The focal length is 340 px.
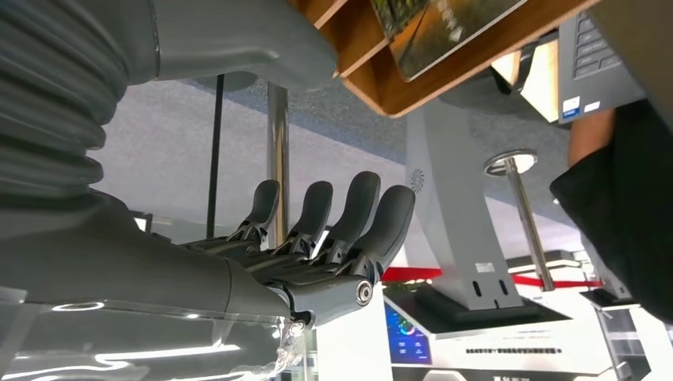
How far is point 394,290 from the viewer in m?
1.25

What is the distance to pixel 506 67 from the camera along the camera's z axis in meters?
0.37

